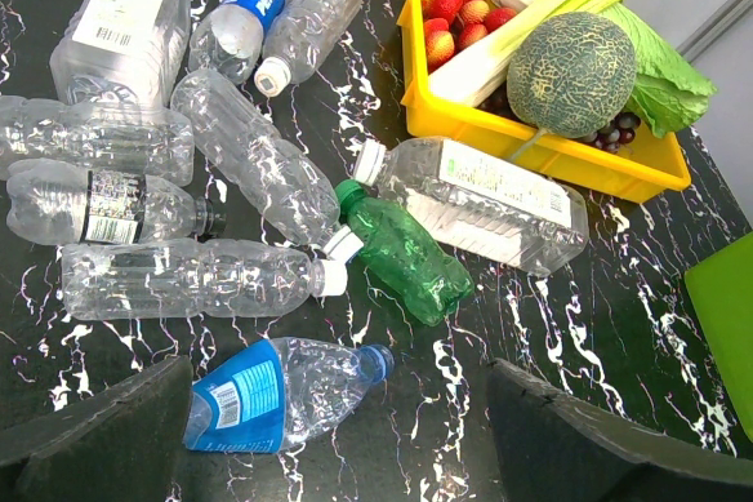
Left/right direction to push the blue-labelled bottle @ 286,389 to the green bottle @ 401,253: right.
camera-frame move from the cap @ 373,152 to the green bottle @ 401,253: 2 cm to the right, 10 cm down and 3 cm back
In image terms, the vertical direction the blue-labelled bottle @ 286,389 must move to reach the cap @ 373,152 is up.
